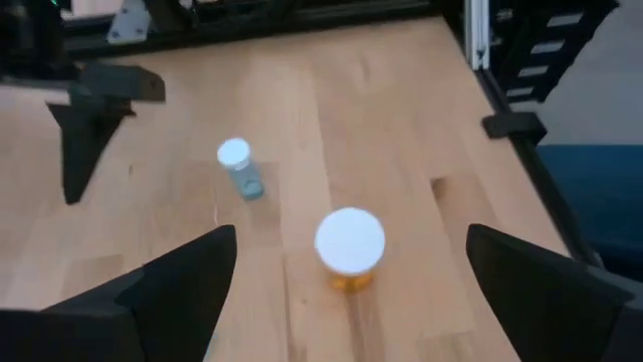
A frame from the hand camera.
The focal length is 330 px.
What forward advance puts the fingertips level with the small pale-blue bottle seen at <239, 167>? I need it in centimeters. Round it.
The small pale-blue bottle seen at <239, 167> lies ahead of the gripper tips, along the gripper axis, by 15 centimeters.

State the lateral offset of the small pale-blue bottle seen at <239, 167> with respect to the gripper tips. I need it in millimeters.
The side-to-side move that centers the gripper on the small pale-blue bottle seen at <239, 167> is 78 millimeters left.

